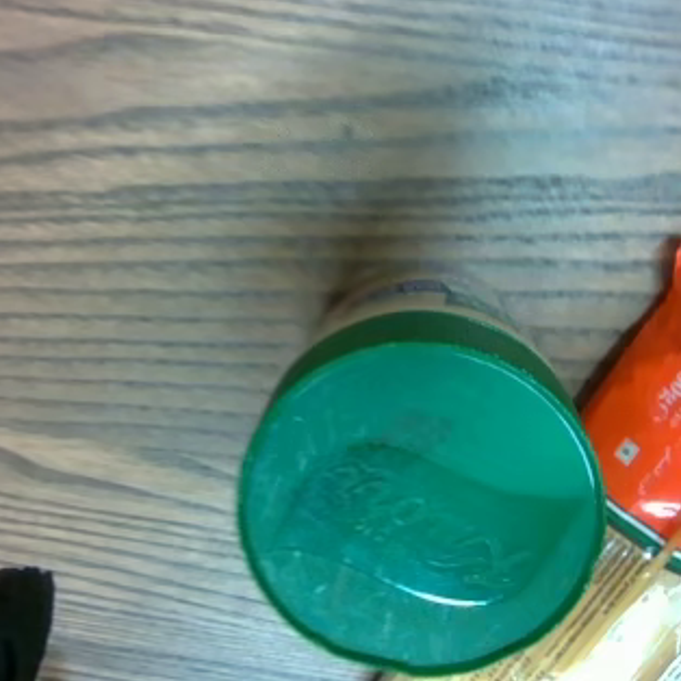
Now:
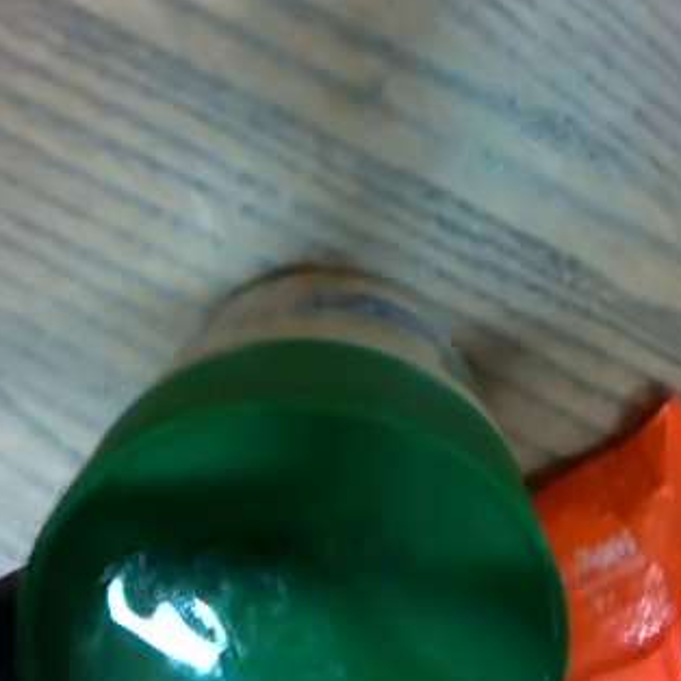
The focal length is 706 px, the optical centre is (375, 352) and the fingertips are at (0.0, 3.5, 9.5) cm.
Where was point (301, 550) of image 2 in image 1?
[383, 445]
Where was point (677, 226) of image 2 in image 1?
[621, 110]
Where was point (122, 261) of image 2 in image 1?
[237, 339]
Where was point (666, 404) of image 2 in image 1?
[680, 249]
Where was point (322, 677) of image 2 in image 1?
[441, 526]
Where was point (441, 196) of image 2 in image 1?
[431, 183]
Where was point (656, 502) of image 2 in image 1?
out of view
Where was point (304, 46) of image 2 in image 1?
[286, 132]
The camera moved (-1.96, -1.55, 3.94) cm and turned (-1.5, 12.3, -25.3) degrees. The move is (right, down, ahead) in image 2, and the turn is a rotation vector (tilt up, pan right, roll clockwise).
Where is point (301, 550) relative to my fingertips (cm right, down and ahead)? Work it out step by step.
In image 1: (383, 445)
Lens distortion: small
Without the rotation = (383, 445) rotated by (1.5, -12.3, 25.3) degrees = (197, 390)
Parallax in y = 390 − 550 = -160 px
Pixels from centre = 390 − 352 = 38 px
Depth = (focal length × move down − pixels from centre × move ahead) / parallax = (706 × (-1.55) − 38 × 3.94) / (-160) = (-1094.3 − 149.72) / (-160) = -1244.02 / (-160) = 7.8 cm
Right of the camera = (x − centre x) × depth / focal length = (301 − 375) × 7.8 / 706 = -0.8 cm
Down from the camera = (y − centre y) × depth / focal length = (550 − 352) × 7.8 / 706 = 2.2 cm
Offset = (right, down, depth) − fingertips = (-0.8, 2.2, 7.8) − (0.0, 3.5, 9.5) = (-0.8, -1.3, -1.7) cm
Between the fingers? no
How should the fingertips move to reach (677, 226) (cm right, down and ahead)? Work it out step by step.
In image 1: (621, 110)
Lens distortion: small
Without the rotation = (621, 110) rotated by (1.5, -12.3, 25.3) degrees = (544, 195)
Parallax in x = 544 − 677 = -133 px
Pixels from centre = 544 − 375 = 169 px
Depth = (focal length × move right − pixels from centre × move ahead) / parallax = (706 × (-1.96) − 169 × 3.94) / (-133) = (-1383.76 − 665.86) / (-133) = -2049.62 / (-133) = 15.4 cm
Right of the camera = (x − centre x) × depth / focal length = (677 − 375) × 15.4 / 706 = 6.6 cm
Down from the camera = (y − centre y) × depth / focal length = (226 − 352) × 15.4 / 706 = -2.7 cm
Offset = (right, down, depth) − fingertips = (6.6, -2.7, 15.4) − (0.0, 3.5, 9.5) = (6.6, -6.2, 5.9) cm
Between the fingers? no
